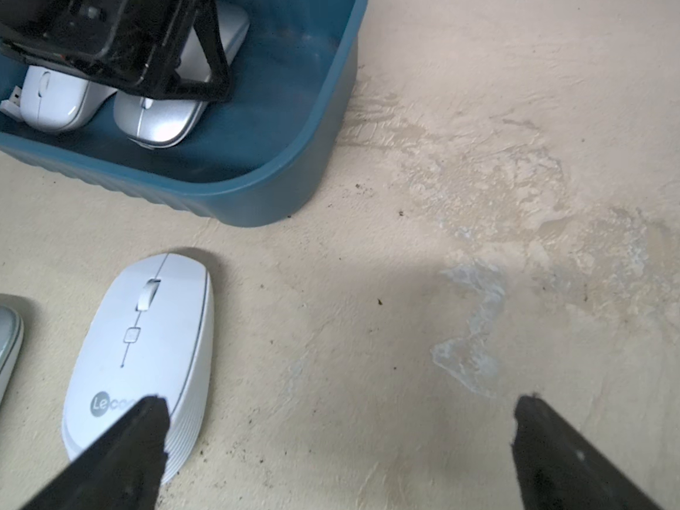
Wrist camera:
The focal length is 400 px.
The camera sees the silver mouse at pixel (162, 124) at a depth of 24.9 cm.
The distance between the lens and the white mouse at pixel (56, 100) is 25.7 cm.
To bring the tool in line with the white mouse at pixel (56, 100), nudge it left.
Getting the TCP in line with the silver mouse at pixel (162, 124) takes 11.4 cm to the left and 1.5 cm up.
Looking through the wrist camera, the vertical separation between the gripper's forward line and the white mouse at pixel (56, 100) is 2.6 cm up.
